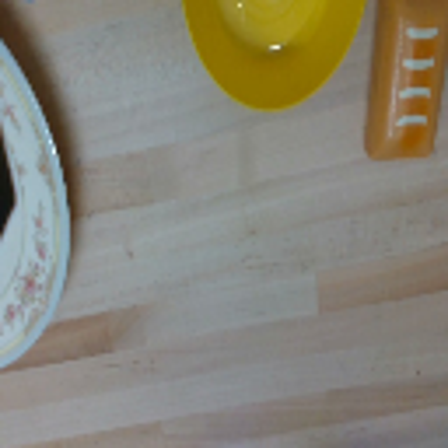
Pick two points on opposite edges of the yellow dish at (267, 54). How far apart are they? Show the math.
Physical size ≈ 9.3 cm
Edge pixels: (201, 56), (341, 56)
Size in the image = 341 − 201 = 140 px
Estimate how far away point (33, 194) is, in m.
0.344
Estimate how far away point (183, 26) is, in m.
0.316
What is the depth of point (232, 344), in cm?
41.1
